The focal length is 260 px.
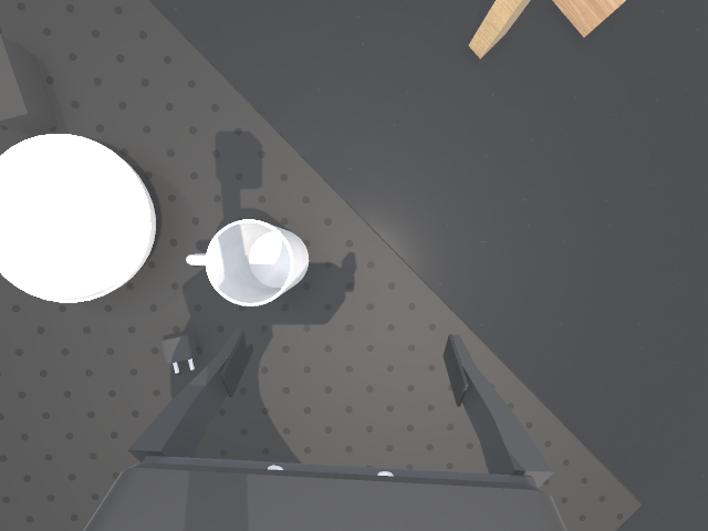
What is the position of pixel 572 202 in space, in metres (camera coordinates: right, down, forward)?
(1.071, -0.306, 1.292)

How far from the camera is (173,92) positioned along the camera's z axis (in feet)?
1.046

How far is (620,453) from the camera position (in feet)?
4.503

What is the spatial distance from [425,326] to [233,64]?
145.2cm

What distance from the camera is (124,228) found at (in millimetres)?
321

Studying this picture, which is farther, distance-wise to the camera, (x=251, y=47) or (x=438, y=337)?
(x=251, y=47)

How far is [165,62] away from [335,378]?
443mm

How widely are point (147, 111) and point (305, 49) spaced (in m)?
1.194

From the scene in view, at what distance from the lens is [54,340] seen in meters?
0.329

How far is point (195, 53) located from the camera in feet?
1.042

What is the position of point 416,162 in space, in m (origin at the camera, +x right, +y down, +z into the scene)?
(0.297, -0.491, 1.251)

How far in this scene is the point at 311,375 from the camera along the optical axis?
1.129 ft

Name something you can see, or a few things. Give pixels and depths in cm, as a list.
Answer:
- plug (179,350): 32.0 cm
- bowl (71,218): 31.8 cm
- mug (253,262): 32.9 cm

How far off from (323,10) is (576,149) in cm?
136.1

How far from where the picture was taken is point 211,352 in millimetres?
337

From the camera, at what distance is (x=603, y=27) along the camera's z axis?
4.109ft

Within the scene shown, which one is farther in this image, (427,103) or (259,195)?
(427,103)

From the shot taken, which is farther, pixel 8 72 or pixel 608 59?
pixel 608 59
